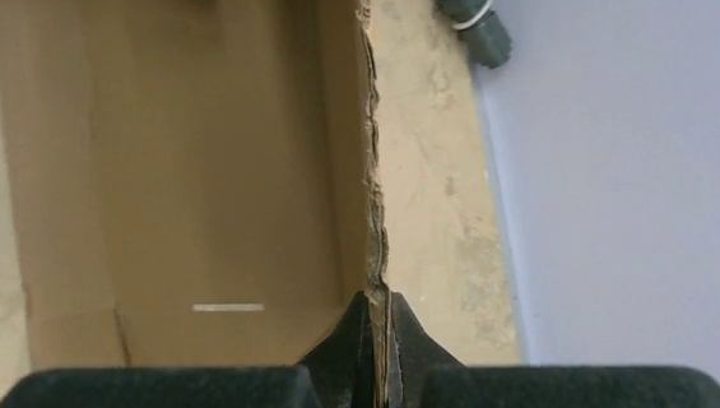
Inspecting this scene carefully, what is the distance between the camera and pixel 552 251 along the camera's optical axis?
2.248ft

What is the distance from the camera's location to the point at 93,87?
41.6 cm

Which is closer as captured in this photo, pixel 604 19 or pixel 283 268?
pixel 283 268

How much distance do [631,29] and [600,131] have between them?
4.50 inches

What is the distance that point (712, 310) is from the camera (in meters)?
0.549

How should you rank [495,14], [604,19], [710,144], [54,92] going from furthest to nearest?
[495,14] > [604,19] > [710,144] > [54,92]

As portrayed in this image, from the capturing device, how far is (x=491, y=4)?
64.7 centimetres

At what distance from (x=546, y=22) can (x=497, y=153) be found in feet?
0.572

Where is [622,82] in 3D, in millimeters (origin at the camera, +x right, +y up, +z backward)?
(287, 133, -583)

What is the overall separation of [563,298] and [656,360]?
0.403ft

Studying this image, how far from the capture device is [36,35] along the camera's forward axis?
408 mm

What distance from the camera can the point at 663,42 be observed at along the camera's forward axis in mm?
544

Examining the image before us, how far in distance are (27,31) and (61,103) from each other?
5.7cm

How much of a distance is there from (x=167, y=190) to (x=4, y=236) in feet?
0.381

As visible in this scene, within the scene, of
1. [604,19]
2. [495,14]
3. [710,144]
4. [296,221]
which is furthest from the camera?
[495,14]

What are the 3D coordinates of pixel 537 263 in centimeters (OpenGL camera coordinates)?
(22.9, -7.6, -70.5)

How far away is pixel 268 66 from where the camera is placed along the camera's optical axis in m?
0.354

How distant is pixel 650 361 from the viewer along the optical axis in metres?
0.610

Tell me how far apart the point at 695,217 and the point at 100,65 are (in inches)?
22.21

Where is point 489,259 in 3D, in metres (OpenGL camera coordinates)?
(0.162, -0.069, -0.686)

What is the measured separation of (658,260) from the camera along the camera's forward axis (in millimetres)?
584

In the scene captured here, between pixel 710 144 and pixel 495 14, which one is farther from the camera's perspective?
pixel 495 14

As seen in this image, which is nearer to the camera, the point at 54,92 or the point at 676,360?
the point at 54,92
